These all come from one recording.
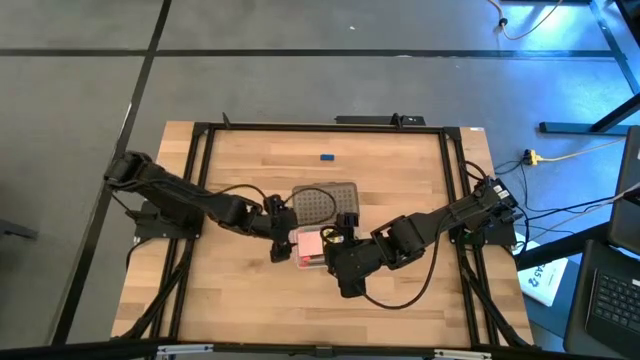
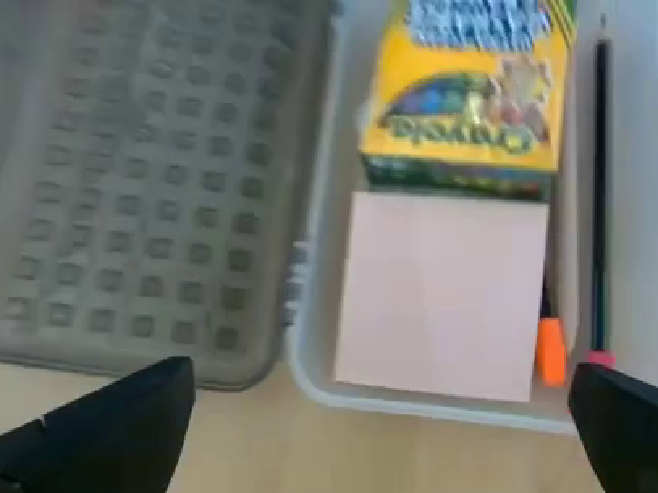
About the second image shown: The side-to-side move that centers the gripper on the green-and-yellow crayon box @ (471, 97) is 36 millimeters right.
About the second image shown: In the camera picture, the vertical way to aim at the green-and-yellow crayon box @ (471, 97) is up.
